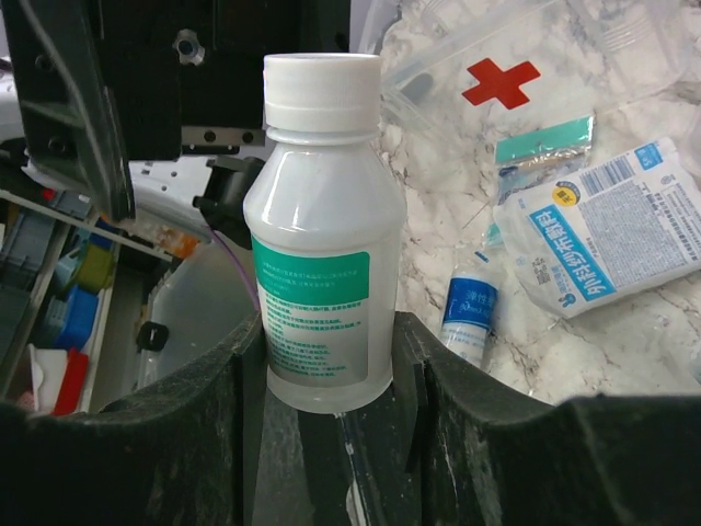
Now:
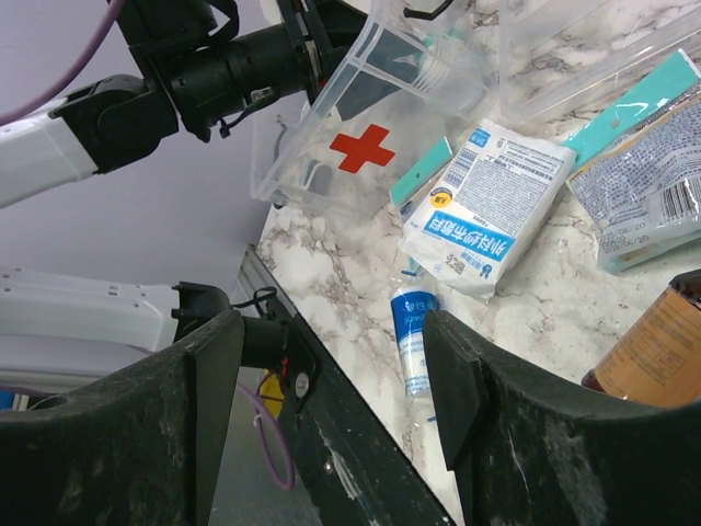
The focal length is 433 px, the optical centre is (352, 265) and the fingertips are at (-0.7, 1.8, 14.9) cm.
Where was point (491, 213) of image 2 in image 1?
[608, 246]
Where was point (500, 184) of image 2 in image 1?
[636, 225]
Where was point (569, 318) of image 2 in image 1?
[628, 392]
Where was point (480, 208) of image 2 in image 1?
[599, 234]
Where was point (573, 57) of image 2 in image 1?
out of view
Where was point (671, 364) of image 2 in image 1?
out of view
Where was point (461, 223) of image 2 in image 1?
[571, 235]
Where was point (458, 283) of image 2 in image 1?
[532, 290]
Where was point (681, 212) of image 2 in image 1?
out of view
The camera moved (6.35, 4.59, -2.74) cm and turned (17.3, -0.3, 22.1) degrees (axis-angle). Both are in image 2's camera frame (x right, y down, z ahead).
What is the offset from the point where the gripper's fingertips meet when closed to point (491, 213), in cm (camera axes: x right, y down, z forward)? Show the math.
In image 1: (608, 246)
Lens distortion: small
With the camera's turn undone = (608, 246) rotated by (-17.3, 0.3, -22.1) degrees = (609, 278)
Disparity in x = 609 - 491 = 118 px
Pixels from centre = 609 - 352 = 257 px
Depth = (focal length * move right - pixels from centre * move ahead) / disparity = (433 * 6.35 - 257 * (-2.74)) / 118 = (2749.55 - (-704.18)) / 118 = 3453.73 / 118 = 29.3 cm
Right of the camera = (x - centre x) * depth / focal length = (491 - 352) * 29.3 / 433 = 9.4 cm
Down from the camera = (y - centre y) * depth / focal length = (213 - 265) * 29.3 / 433 = -3.5 cm
Offset = (right, down, depth) - fingertips = (9.4, -3.5, 29.3) - (-0.7, 1.8, 14.9) = (10.1, -5.3, 14.4) cm
Would the fingertips close on that exact spot? no
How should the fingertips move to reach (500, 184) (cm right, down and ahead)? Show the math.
In image 1: (636, 225)
Lens distortion: small
With the camera's turn undone = (636, 225) rotated by (-17.3, 0.3, -22.1) degrees = (623, 250)
Disparity in x = 623 - 500 = 123 px
Pixels from centre = 623 - 352 = 271 px
Depth = (focal length * move right - pixels from centre * move ahead) / disparity = (433 * 6.35 - 271 * (-2.74)) / 123 = (2749.55 - (-742.54)) / 123 = 3492.09 / 123 = 28.4 cm
Right of the camera = (x - centre x) * depth / focal length = (500 - 352) * 28.4 / 433 = 9.7 cm
Down from the camera = (y - centre y) * depth / focal length = (184 - 265) * 28.4 / 433 = -5.3 cm
Offset = (right, down, depth) - fingertips = (9.7, -5.3, 28.4) - (-0.7, 1.8, 14.9) = (10.4, -7.1, 13.5) cm
Would the fingertips close on that exact spot? no
